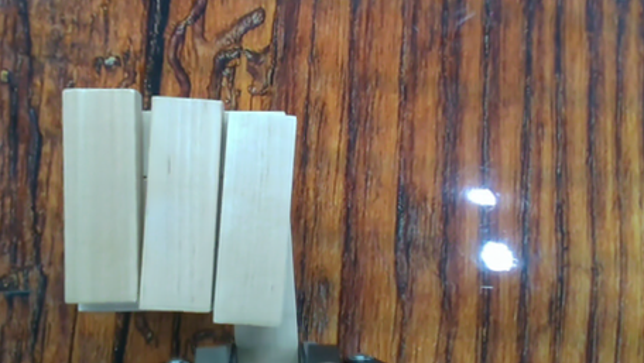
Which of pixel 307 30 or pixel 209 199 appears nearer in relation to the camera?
pixel 209 199

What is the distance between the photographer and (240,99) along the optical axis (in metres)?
0.314

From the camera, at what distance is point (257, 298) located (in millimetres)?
227

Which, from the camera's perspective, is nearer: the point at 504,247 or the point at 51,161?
the point at 51,161

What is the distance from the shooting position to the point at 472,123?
327 millimetres

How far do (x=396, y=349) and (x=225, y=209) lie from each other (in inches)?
5.61

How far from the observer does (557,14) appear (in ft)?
1.091

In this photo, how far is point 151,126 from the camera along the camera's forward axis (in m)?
0.221

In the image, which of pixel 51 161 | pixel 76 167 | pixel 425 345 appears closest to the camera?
pixel 76 167

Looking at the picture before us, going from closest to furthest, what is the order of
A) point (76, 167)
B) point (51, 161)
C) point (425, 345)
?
point (76, 167) < point (51, 161) < point (425, 345)

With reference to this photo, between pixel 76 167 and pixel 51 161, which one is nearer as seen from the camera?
pixel 76 167

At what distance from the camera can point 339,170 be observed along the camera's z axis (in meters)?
0.320

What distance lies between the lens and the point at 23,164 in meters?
0.302

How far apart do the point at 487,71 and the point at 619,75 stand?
0.222ft

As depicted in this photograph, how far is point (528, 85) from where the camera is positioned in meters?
0.331

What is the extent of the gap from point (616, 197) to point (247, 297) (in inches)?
8.23

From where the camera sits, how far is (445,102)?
326 mm

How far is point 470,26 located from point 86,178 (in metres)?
0.205

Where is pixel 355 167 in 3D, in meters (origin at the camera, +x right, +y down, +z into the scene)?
(0.017, -0.007, 0.321)

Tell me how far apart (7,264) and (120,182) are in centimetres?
12.1

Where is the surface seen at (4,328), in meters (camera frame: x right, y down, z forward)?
(-0.153, 0.071, 0.301)

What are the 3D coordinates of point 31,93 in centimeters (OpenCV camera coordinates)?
(-14.1, -4.3, 30.2)

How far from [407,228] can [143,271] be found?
5.79 inches
